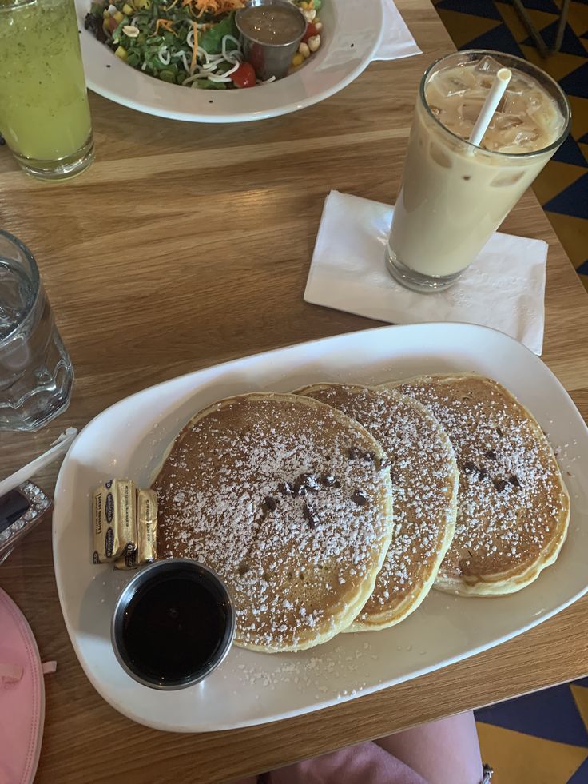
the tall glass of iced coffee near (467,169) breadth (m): 0.08
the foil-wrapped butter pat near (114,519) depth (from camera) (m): 0.45
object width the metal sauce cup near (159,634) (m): 0.07
